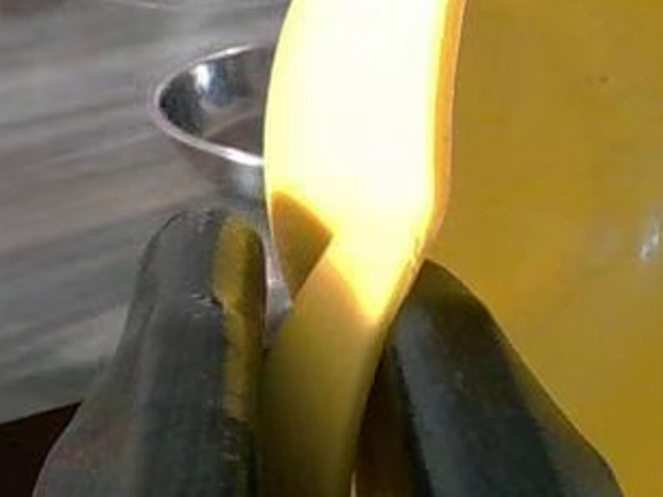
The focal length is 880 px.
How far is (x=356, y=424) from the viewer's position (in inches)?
2.92

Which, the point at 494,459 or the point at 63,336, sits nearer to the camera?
the point at 494,459

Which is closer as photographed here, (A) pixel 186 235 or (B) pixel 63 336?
(A) pixel 186 235

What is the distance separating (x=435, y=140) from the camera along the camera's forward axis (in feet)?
0.24

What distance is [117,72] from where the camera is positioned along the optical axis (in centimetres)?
50.1

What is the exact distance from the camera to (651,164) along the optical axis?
176 mm

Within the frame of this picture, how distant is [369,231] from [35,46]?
53.3 centimetres

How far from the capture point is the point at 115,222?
0.34m

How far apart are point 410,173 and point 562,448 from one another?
0.082 feet

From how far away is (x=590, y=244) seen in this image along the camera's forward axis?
6.91 inches

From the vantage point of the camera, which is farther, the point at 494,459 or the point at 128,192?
the point at 128,192

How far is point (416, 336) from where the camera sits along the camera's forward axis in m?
0.07

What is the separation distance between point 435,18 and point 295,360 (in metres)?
0.03

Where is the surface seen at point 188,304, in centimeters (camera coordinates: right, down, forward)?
(-1.2, 0.5, 7.2)

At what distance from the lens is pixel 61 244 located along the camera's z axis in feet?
1.05

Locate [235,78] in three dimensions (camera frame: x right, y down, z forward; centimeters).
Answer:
(-4.7, -8.3, 42.0)

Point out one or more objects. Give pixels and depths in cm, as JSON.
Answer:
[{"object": "yellow bowl", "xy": [625, 166], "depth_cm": 17.6}]
